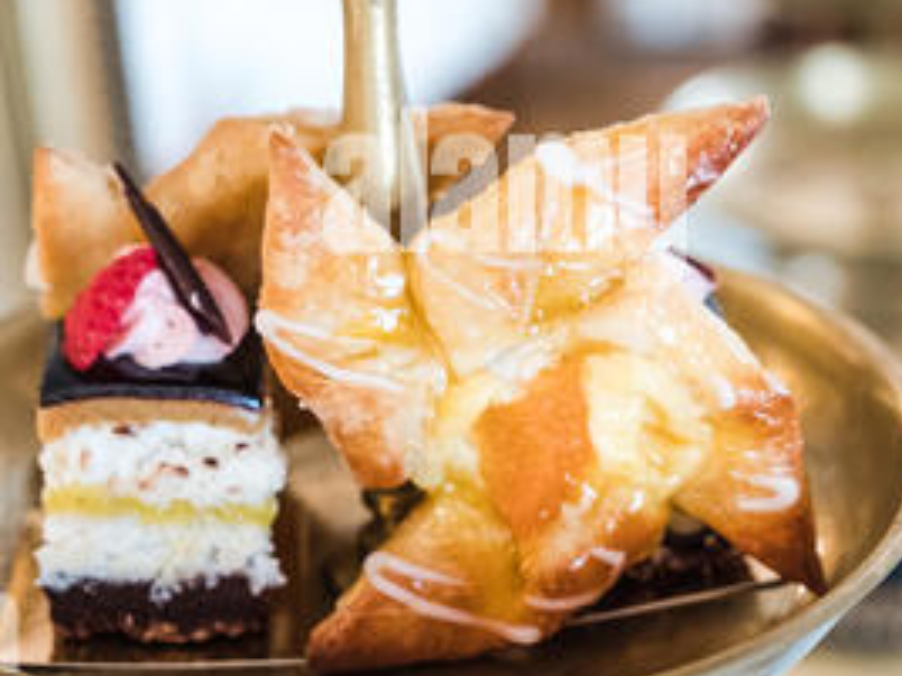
width of the glazed pastry near (530, 391) in scene:
0.088 metres
the layered cake slice tip-to-tip length:
0.070 metres
the layered cake slice grasp width:
0.036 metres
